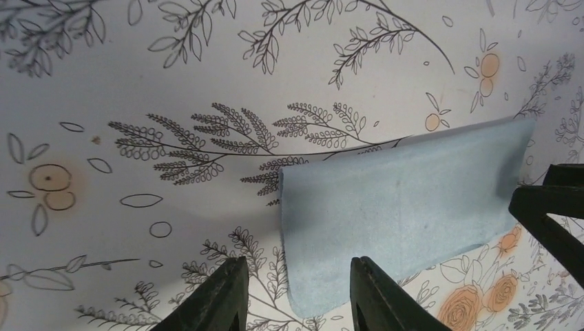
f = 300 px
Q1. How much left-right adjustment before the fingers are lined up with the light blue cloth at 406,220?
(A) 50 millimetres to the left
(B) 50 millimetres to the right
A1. (B) 50 millimetres to the right

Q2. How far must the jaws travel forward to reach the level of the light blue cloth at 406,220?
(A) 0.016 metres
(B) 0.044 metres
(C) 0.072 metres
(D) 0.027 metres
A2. (B) 0.044 metres

